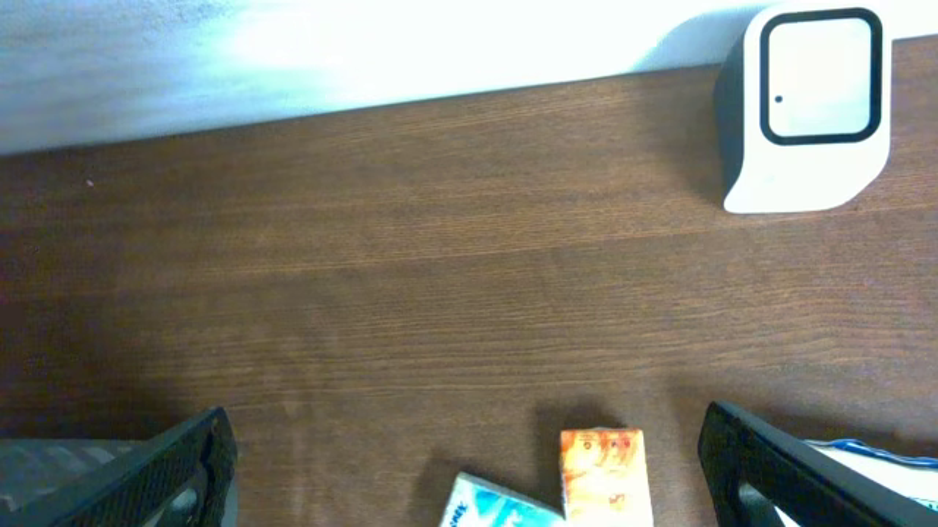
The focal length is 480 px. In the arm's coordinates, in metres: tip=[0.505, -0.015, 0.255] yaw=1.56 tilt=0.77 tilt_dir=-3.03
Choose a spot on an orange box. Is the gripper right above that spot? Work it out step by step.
Orange box: pixel (604, 470)
Spot straight below the gripper: (510, 421)
Offset right in the image ≈ 0.061 m
Offset up in the image ≈ -0.029 m
Image right, in the arm's axes = (cos(yaw), sin(yaw)) = (cos(1.56), sin(1.56)) = (0.011, 1.000)
Image up, in the arm's axes = (-sin(yaw), cos(yaw)) = (-1.000, 0.011)
Move = offset right * image right + offset up * image up = 0.061 * (0.011, 1.000) + (-0.029) * (-1.000, 0.011) = (0.030, 0.061) m
Target = tip + move = (0.505, -0.015) + (0.030, 0.061) = (0.535, 0.046) m
Length of the move = sqrt(0.030^2 + 0.061^2) = 0.068 m
Lined up (within 0.02 m)? 0.068 >= 0.02, so no
